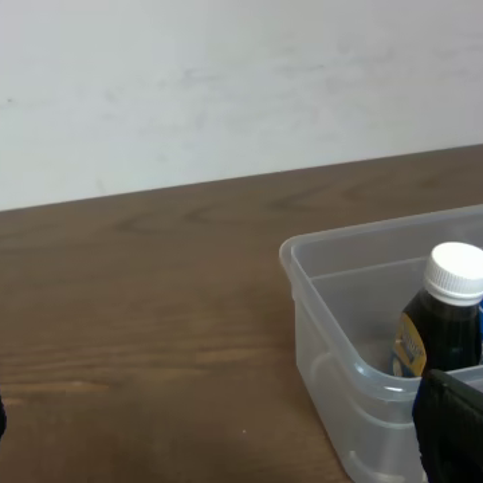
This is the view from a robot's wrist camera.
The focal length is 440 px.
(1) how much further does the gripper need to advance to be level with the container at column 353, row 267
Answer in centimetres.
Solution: In the gripper's forward direction, the gap from the tips to the container at column 353, row 267 measures 19.1 cm.
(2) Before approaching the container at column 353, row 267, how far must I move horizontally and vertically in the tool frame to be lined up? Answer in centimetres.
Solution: The alignment correction needed for the container at column 353, row 267 in the gripper frame is 10.7 cm to the right and 7.5 cm down.
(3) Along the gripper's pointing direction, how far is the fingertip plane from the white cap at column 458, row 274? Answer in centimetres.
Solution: The approach depth from the fingertips to the white cap at column 458, row 274 is about 11.2 cm.
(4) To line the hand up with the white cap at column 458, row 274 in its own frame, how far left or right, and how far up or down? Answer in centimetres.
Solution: The alignment correction needed for the white cap at column 458, row 274 in the gripper's frame is 12.7 cm to the right and 3.5 cm down.
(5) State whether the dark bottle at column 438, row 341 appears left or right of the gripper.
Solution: To center on the dark bottle at column 438, row 341, the arm must translate right.
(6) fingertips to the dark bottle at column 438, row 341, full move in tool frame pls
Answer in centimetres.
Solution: Using the gripper's own axes, the move from the fingertips to the dark bottle at column 438, row 341 is 12.7 cm to the right, 7.5 cm down and 11.2 cm forward.
